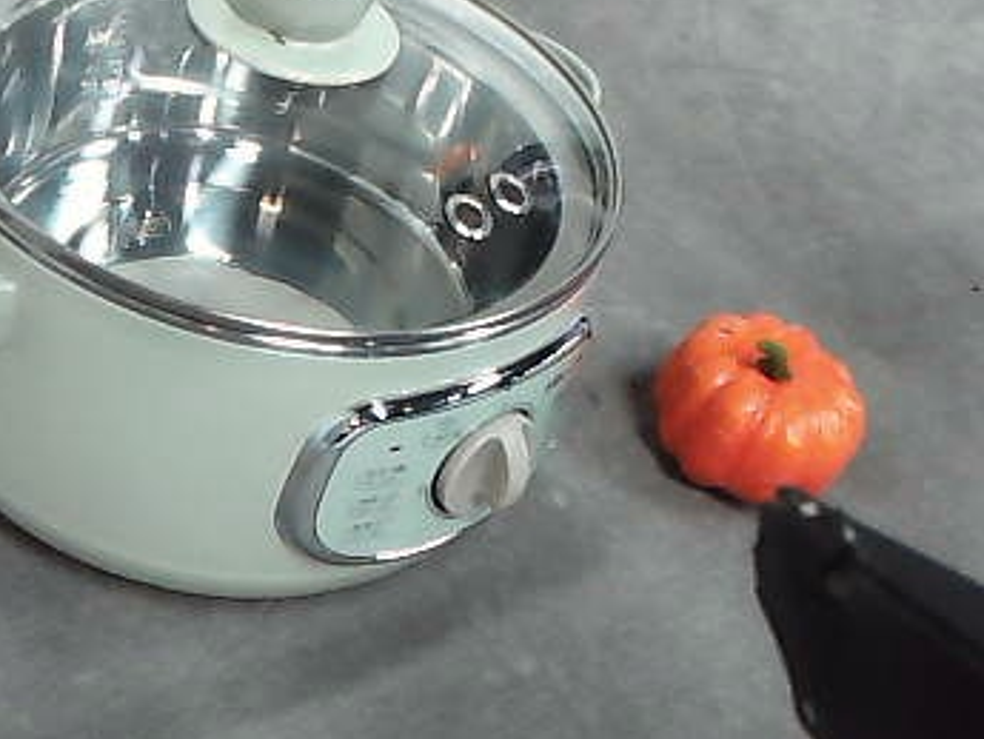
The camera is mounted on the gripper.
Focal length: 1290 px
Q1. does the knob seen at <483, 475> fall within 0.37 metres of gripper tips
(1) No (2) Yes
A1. (2)

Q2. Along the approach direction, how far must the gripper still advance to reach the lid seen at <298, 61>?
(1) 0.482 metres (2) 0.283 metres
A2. (2)

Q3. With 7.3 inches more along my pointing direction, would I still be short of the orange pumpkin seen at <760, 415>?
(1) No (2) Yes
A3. (2)

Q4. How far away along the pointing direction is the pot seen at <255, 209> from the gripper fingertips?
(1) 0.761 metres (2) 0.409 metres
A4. (2)

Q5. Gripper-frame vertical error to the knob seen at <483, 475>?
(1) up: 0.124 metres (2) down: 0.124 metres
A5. (2)

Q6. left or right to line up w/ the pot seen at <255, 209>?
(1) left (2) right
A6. (1)

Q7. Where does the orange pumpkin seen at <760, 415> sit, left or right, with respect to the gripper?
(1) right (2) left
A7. (1)

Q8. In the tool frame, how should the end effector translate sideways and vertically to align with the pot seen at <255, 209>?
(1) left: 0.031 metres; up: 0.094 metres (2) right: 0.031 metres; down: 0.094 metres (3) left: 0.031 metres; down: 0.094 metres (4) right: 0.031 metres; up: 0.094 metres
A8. (3)

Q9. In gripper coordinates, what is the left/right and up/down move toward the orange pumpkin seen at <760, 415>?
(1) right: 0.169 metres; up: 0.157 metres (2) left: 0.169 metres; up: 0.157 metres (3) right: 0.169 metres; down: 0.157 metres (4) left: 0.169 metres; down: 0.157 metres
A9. (3)

